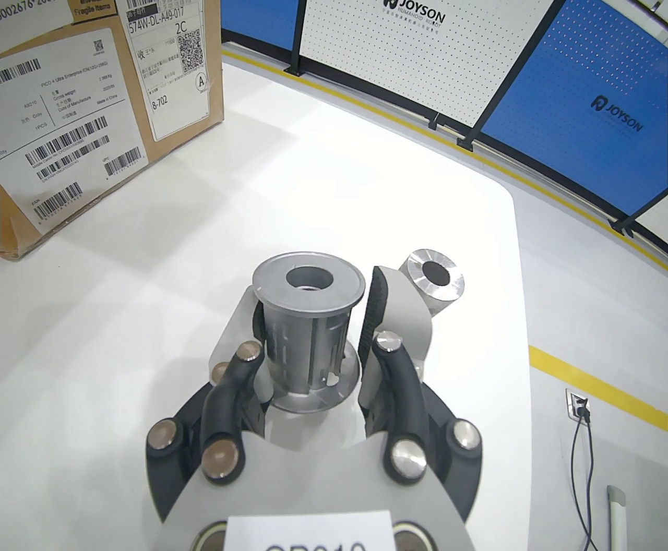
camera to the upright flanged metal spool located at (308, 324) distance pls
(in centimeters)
9.1 centimeters

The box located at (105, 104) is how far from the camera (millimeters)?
156 millimeters

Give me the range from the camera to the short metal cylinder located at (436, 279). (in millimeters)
153 millimeters

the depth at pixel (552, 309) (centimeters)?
112.2 centimeters

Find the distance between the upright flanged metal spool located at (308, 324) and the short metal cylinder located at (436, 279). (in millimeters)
96 millimeters

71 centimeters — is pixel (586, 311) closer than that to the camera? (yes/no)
no

